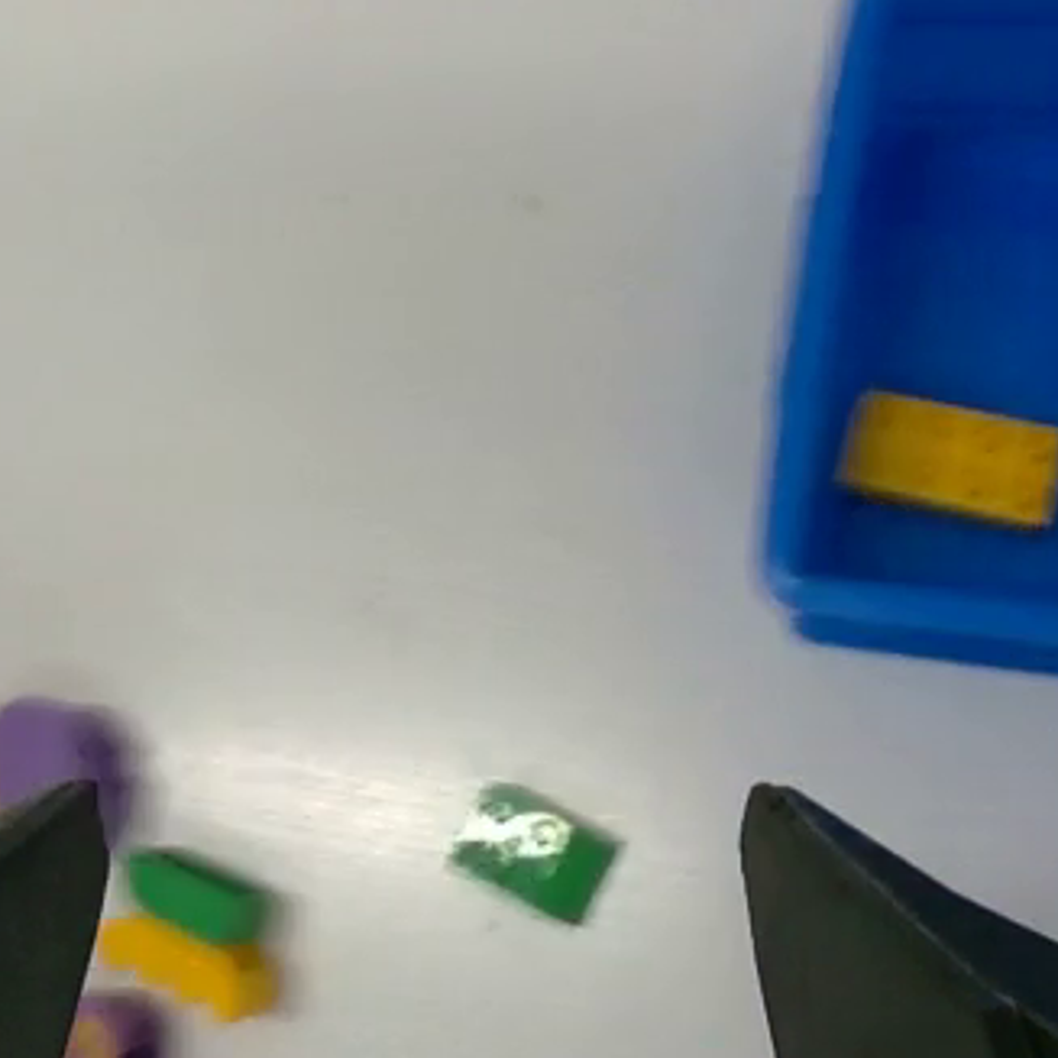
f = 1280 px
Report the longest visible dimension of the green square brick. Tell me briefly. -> Probably 1.9 inches.
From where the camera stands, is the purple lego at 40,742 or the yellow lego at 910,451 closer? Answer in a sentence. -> It's the yellow lego.
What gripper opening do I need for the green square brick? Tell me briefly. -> 1.3 inches or so.
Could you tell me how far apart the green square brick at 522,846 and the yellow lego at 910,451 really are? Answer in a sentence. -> I'd say 7.1 inches.
